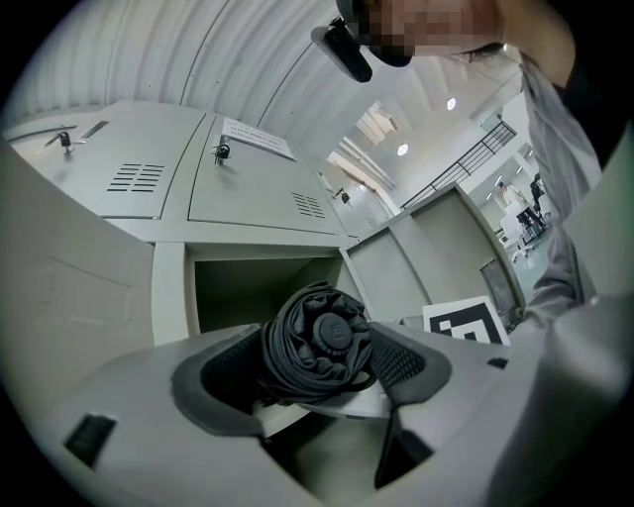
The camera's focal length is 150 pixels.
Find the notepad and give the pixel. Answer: no notepad in view
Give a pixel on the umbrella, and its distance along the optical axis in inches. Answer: x=322, y=342, 3.4 inches
